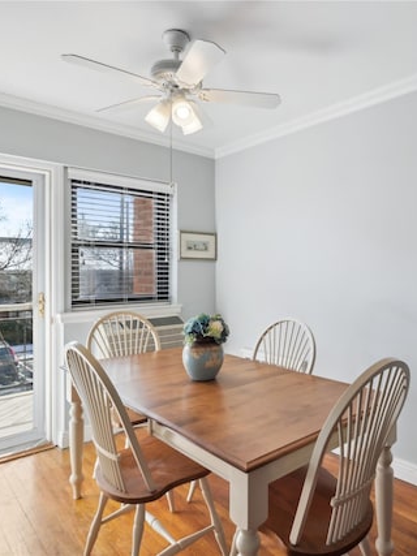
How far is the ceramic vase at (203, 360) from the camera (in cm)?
185.8
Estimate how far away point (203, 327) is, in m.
1.898
